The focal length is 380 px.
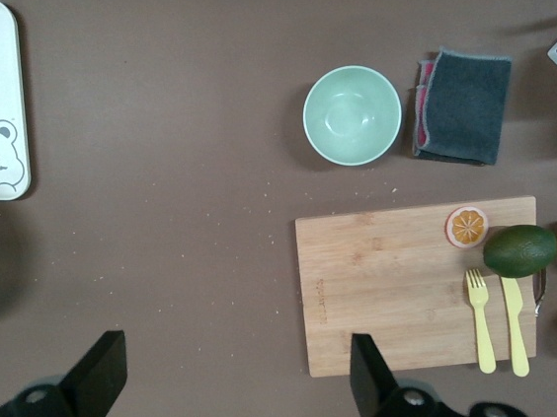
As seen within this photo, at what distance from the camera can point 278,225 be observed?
21.42 inches

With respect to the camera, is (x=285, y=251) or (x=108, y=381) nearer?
(x=108, y=381)

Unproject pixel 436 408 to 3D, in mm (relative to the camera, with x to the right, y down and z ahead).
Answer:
(42, 53, 103)

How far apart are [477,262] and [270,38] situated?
1.372 ft

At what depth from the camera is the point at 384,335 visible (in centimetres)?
55.5

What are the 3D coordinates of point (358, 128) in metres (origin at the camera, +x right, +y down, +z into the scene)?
(0.106, -0.106, 0.508)

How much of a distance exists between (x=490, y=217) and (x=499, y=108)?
0.145 meters

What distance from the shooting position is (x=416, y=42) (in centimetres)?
50.7

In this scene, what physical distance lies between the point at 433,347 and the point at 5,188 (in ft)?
2.152

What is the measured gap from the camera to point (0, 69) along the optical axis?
0.505 metres

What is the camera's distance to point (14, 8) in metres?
0.497

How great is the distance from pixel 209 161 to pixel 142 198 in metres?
0.111

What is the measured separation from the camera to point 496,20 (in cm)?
50.3

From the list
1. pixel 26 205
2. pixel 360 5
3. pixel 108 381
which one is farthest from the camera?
pixel 26 205

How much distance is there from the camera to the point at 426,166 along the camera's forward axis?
1.743 ft

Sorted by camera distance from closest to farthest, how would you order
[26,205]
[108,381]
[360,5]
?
[108,381] < [360,5] < [26,205]

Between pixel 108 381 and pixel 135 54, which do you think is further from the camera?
pixel 135 54

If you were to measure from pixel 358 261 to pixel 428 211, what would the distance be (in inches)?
4.58

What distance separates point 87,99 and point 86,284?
26.9 centimetres

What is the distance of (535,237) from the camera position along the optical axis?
1.557 ft

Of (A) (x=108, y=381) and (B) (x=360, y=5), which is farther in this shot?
(B) (x=360, y=5)

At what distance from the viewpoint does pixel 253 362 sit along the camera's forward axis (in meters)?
0.577

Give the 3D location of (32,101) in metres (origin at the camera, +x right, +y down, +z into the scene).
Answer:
(-0.343, -0.150, 0.516)
